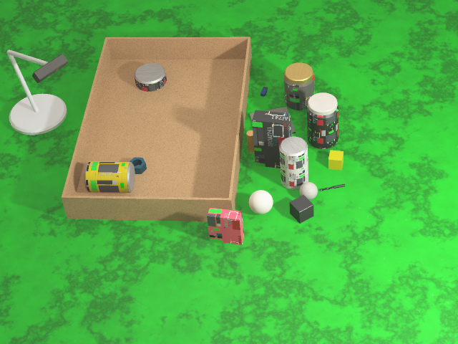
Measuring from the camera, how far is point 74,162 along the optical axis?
2.463m

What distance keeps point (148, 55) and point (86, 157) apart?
1.317 ft

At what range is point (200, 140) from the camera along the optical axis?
2.586m

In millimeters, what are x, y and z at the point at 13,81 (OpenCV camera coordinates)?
(-594, -250, 2810)

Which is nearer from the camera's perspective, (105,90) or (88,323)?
(88,323)

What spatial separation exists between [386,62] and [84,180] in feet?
2.918

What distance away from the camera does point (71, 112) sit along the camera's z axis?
2.702m

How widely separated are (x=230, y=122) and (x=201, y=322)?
629mm

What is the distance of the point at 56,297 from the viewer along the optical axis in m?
2.267

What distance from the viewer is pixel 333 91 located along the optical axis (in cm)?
268.4

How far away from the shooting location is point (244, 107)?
260.9cm

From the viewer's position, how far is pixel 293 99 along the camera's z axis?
102.82 inches

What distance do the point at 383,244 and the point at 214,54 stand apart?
0.792 m

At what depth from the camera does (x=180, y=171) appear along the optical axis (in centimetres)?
251.2

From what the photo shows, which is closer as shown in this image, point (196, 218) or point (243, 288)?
point (243, 288)

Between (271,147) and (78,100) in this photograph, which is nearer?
(271,147)

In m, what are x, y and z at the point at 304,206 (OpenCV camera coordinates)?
(0.174, 0.080, 2.350)
